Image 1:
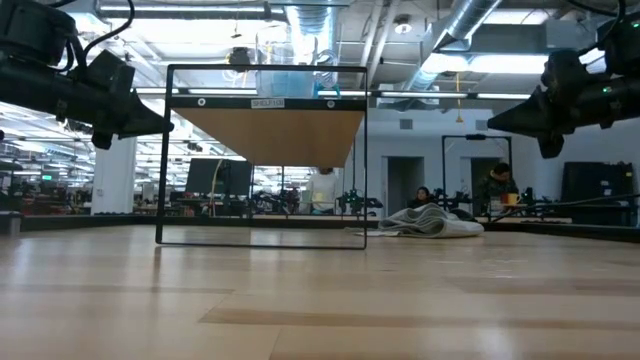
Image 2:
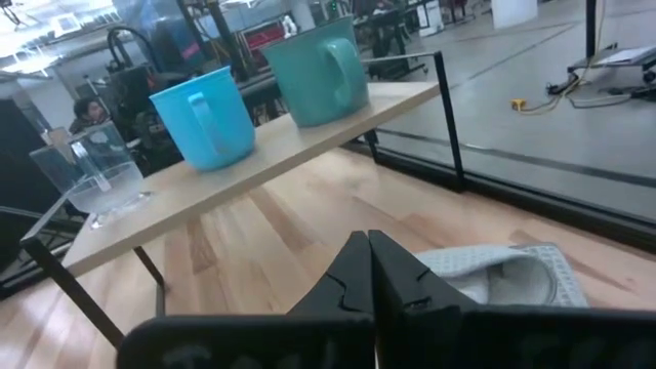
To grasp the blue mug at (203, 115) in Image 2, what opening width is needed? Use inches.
3.2 inches

